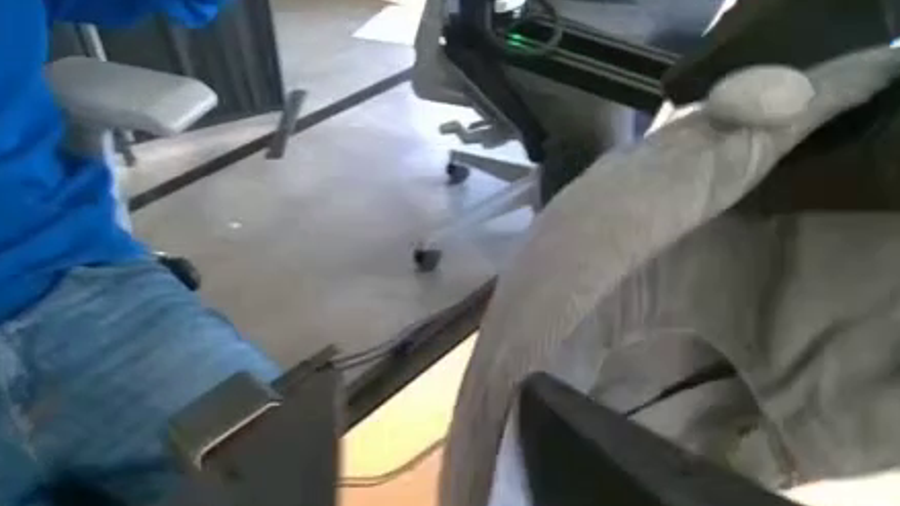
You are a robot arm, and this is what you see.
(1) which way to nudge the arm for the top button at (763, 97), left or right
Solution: Right
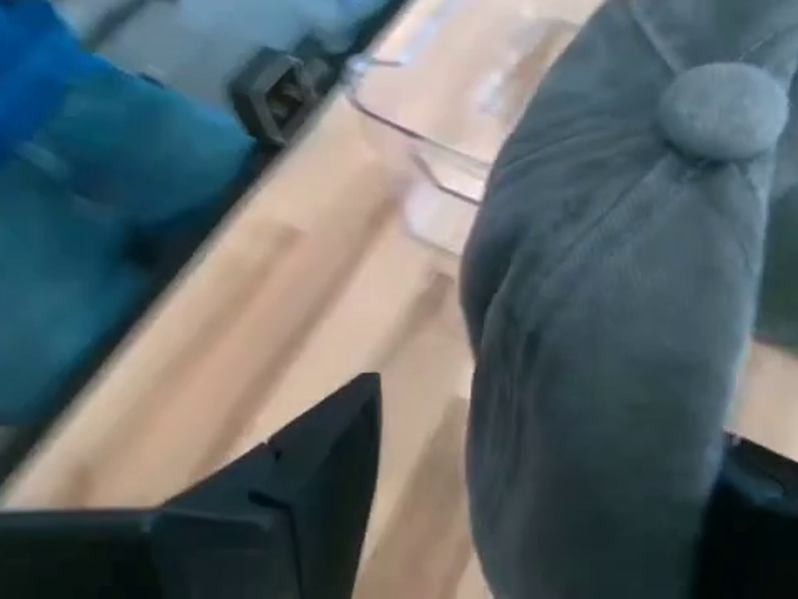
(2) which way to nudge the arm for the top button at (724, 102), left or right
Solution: Right
